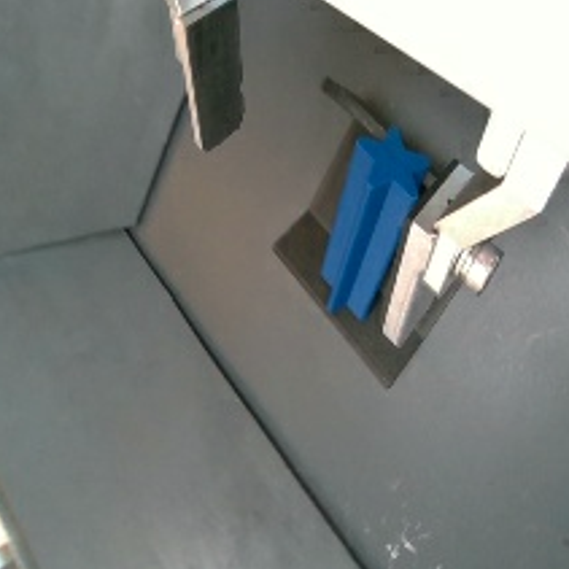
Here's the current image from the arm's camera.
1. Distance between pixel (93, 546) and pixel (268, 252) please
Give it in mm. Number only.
241
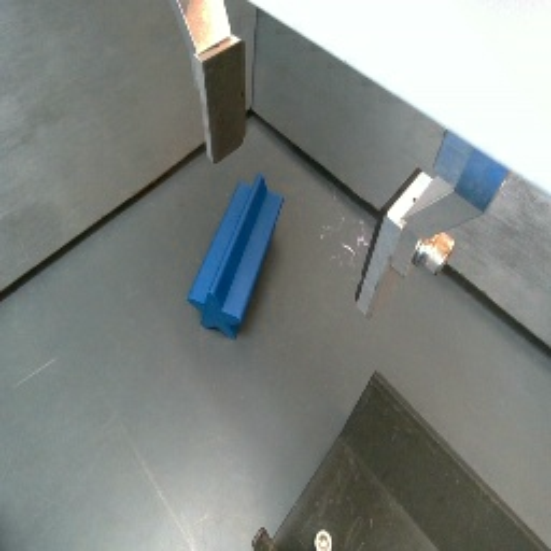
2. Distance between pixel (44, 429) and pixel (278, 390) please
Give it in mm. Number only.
163
